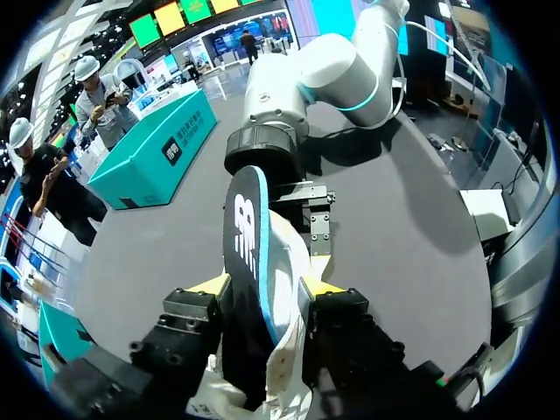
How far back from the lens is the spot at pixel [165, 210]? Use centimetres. approximately 36.4cm
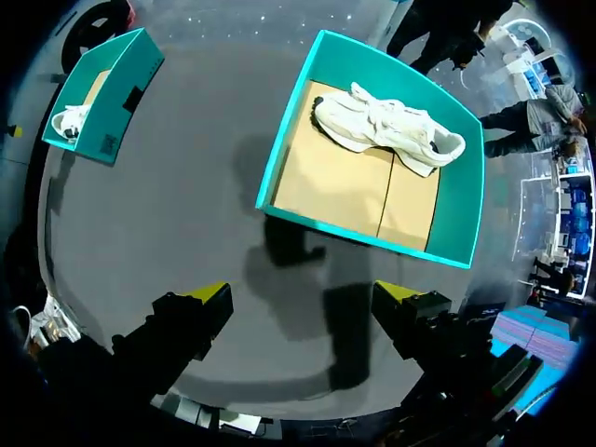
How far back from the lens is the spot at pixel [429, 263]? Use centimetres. approximately 38.9cm
